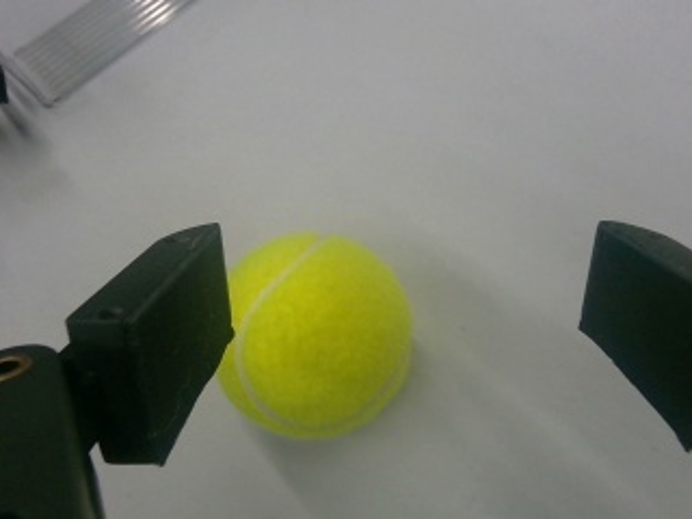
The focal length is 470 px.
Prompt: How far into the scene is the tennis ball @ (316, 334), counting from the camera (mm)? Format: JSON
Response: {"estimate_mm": 127}

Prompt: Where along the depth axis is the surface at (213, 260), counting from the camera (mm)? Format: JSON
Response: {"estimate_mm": 91}

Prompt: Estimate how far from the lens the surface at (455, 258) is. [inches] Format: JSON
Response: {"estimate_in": 7.7}

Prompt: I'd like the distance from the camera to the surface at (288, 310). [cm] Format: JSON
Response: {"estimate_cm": 12.9}

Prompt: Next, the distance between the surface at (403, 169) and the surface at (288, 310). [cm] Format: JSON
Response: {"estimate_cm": 12.1}

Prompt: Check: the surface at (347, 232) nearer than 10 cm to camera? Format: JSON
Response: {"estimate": false}

